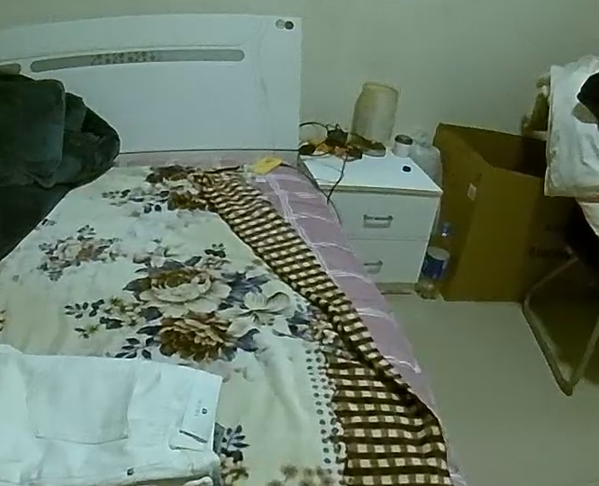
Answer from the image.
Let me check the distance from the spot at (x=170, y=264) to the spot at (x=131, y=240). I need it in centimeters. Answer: It comes to 14.5 centimeters.
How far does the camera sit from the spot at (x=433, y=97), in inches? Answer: Roughly 82.1 inches.
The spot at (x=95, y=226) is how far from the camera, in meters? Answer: 1.319 meters from the camera.
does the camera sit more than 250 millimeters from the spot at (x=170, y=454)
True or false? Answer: true
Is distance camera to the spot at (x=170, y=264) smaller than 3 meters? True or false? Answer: true
